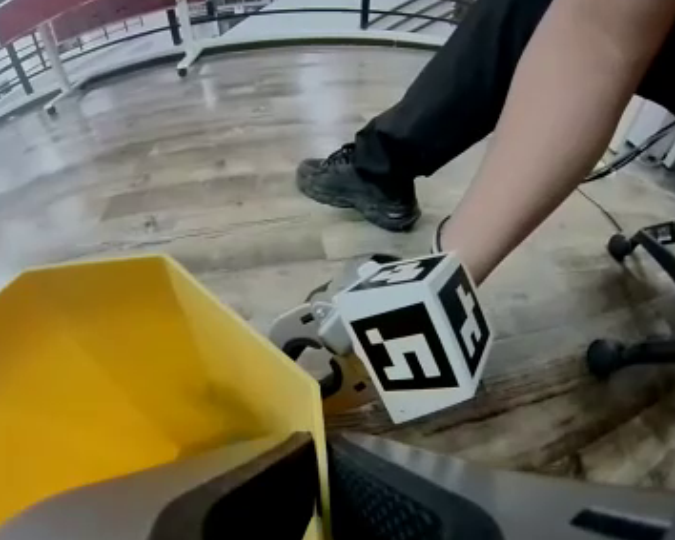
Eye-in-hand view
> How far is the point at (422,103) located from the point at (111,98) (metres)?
1.697 metres
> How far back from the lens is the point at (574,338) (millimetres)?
433 millimetres
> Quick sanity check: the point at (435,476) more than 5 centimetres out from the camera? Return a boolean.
true
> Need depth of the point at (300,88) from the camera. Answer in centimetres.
110.8 centimetres
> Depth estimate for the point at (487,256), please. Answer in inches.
8.9 inches
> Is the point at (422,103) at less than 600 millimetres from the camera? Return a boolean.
true
